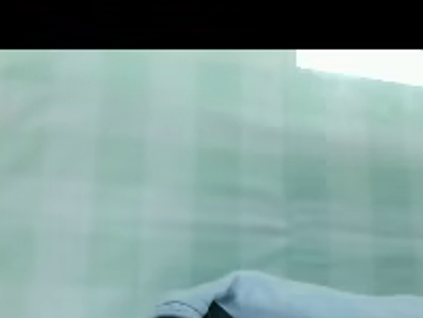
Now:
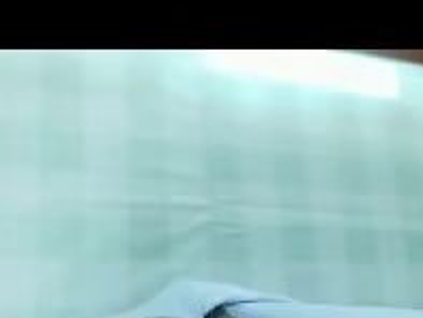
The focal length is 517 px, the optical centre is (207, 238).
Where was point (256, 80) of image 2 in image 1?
[353, 83]
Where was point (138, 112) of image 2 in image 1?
[211, 120]
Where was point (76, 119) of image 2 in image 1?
[140, 126]
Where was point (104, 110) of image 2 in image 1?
[172, 117]
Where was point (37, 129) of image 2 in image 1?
[96, 138]
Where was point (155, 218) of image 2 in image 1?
[223, 243]
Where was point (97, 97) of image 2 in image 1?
[165, 102]
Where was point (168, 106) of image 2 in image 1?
[246, 113]
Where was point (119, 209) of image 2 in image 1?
[181, 231]
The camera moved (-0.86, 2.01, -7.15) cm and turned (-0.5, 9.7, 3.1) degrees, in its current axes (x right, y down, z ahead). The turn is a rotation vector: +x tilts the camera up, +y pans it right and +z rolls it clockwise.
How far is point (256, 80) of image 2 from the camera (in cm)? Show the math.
In image 1: (353, 83)
Lens distortion: small
With the camera's turn undone = (353, 83) rotated by (0.5, -9.7, -3.1) degrees = (254, 78)
Disparity in x = 254 - 256 = -2 px, too small to triangulate
Estimated depth ≈ 55.0 cm
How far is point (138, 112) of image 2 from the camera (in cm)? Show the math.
In image 1: (211, 120)
Lens distortion: small
With the camera's turn undone = (211, 120) rotated by (0.5, -9.7, -3.1) degrees = (116, 116)
Disparity in x = 116 - 138 = -22 px
Pixels from centre = 116 - 207 = -91 px
Depth = (focal length * move right - pixels from centre * move ahead) / disparity = (517 * (-0.86) - (-91) * (-7.15)) / (-22) = (-444.62 - 650.65) / (-22) = -1095.27 / (-22) = 49.8 cm
